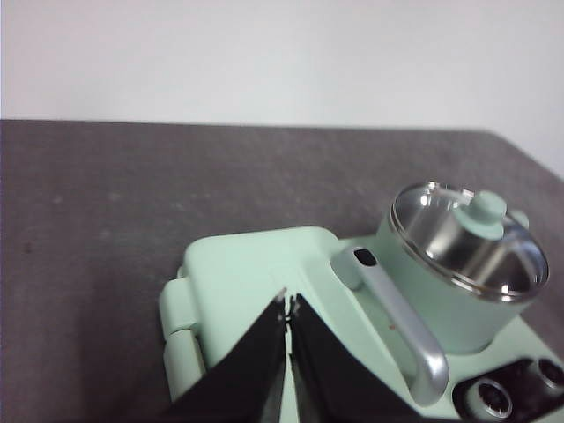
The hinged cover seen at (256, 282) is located 234 mm from the end effector's fingertips.
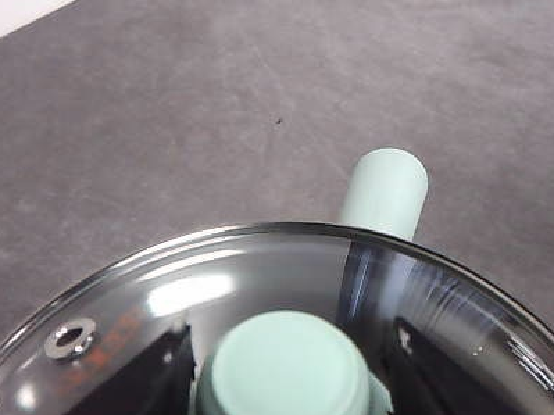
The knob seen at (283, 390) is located 18 mm from the end effector's fingertips.
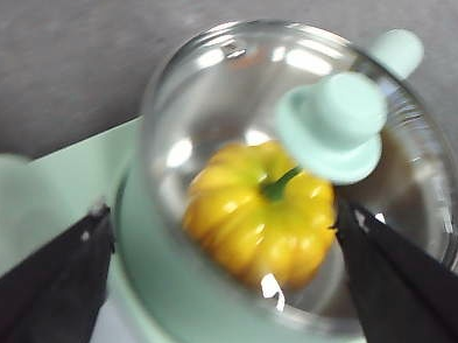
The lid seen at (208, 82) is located 146 mm from the end effector's fingertips.
